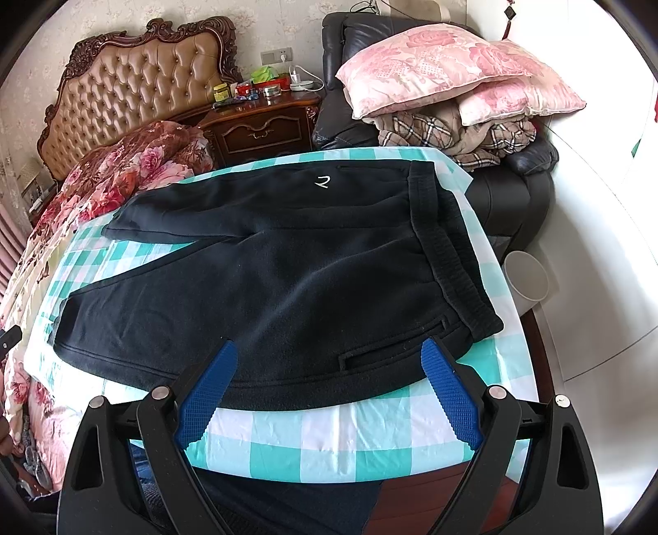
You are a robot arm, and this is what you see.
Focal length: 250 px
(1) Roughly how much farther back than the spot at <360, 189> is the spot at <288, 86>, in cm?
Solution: 59.1 centimeters
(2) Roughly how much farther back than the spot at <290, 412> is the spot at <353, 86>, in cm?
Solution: 37.6 centimeters
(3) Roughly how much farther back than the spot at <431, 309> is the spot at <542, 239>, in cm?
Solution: 51.5 centimeters
